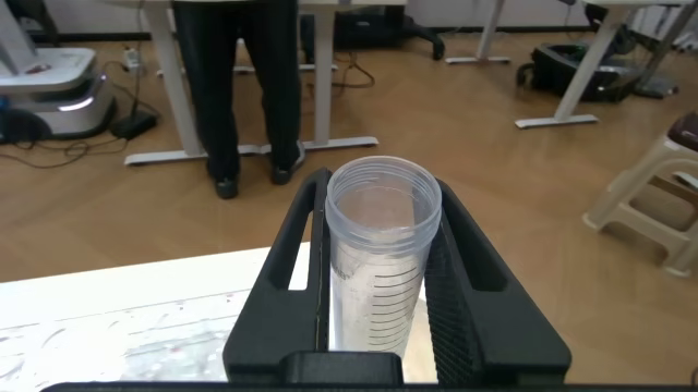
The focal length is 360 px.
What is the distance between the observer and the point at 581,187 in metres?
1.682

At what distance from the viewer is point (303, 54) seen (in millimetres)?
2491

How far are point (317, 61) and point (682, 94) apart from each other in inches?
110.99

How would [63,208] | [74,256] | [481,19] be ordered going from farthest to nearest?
[481,19]
[63,208]
[74,256]

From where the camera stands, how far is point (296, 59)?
48.21 inches

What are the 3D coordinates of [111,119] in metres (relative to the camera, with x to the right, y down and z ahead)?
(-1.232, -0.424, 1.842)

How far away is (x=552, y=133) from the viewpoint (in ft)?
6.681

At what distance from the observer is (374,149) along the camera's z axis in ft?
5.934

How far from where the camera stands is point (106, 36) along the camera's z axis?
8.780 ft

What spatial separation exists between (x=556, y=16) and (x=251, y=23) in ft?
11.833

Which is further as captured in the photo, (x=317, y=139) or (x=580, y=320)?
(x=317, y=139)

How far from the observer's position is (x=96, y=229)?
1313 mm

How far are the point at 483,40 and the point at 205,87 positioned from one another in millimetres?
2284

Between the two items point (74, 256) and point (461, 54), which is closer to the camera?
point (74, 256)

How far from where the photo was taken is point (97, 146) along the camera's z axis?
1.678 m

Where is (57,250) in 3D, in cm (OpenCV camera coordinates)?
(-101.8, 18.1, 123.2)

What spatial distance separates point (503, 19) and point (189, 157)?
3.218 metres

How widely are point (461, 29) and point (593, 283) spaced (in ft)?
9.078

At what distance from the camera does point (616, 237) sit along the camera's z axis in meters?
1.446

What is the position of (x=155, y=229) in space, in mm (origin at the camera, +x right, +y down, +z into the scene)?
(-723, 112, 1332)

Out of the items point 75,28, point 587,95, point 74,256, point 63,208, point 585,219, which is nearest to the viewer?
point 74,256

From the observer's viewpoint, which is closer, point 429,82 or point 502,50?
point 429,82

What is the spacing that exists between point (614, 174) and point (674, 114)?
105.6 centimetres
